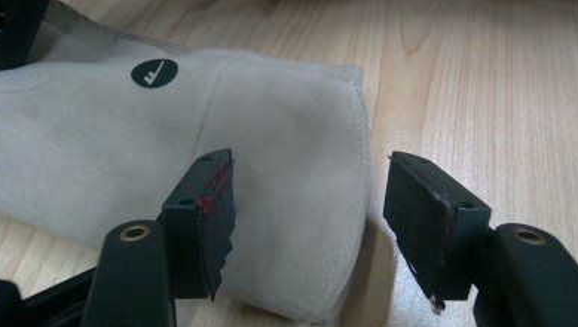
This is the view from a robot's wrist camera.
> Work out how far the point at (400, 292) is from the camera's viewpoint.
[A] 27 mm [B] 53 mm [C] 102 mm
[C] 102 mm
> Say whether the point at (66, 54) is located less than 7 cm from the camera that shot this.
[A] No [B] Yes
[A] No
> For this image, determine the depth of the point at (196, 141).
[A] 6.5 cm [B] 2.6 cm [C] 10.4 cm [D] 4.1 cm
[C] 10.4 cm
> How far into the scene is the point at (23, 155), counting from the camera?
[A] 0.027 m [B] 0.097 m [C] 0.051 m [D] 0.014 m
[B] 0.097 m
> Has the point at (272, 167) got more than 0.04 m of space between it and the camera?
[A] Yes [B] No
[A] Yes
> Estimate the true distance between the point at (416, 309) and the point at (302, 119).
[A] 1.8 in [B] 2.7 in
[B] 2.7 in
